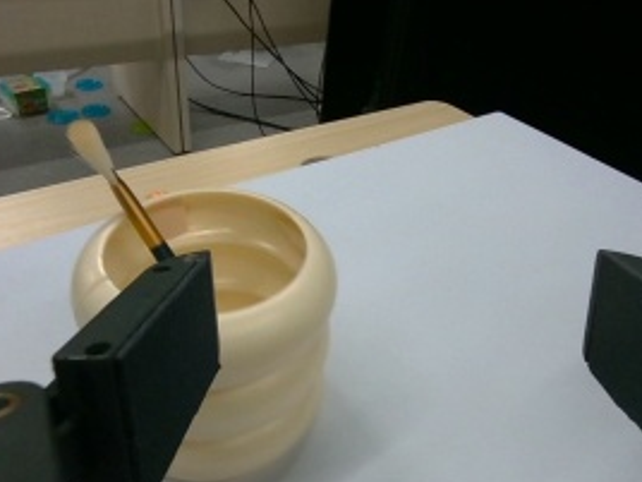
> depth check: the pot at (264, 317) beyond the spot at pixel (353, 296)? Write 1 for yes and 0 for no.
0
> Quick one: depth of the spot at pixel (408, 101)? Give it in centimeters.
It's roughly 141.1 cm from the lens.
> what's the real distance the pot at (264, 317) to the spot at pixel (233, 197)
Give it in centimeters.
Estimated: 7.9 cm.
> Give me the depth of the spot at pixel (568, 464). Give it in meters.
It's 0.252 m away.
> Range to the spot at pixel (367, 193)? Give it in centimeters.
Estimated at 44.3 cm.
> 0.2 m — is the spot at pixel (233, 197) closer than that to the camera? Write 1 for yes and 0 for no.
0
